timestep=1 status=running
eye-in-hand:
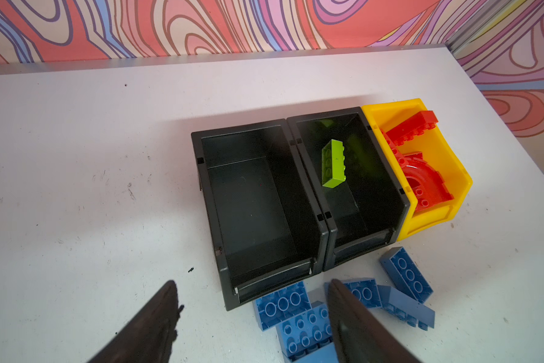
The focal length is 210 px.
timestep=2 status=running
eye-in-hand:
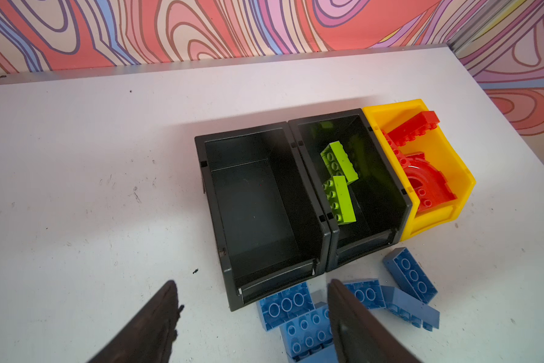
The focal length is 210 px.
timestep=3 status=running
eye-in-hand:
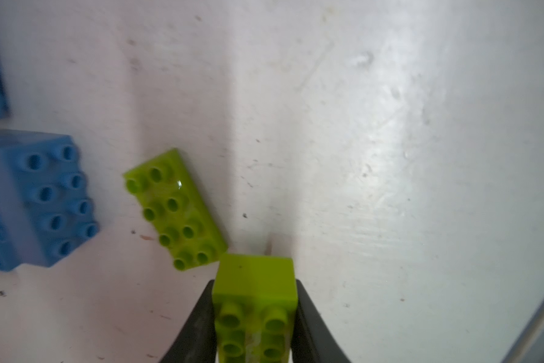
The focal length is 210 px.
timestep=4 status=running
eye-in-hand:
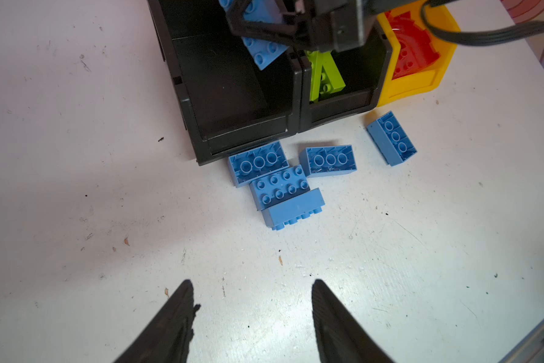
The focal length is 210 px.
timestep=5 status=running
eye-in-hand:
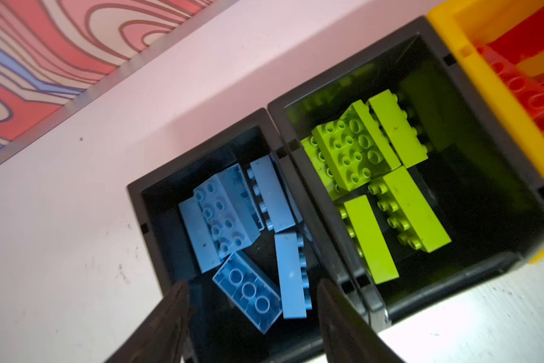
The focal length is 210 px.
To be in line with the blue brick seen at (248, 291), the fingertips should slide 0.2 centimeters left.
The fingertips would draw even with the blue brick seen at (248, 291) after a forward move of 6.5 centimeters.
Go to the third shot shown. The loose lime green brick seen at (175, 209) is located 5.4 centimeters from the end effector's fingertips.
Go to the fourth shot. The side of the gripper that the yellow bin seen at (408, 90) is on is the right.
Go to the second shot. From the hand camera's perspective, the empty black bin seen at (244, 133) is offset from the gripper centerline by 1.9 centimeters up.
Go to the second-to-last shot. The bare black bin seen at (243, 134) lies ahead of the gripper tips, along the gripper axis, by 15.2 centimeters.
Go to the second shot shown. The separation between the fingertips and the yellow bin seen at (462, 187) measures 36.8 centimeters.
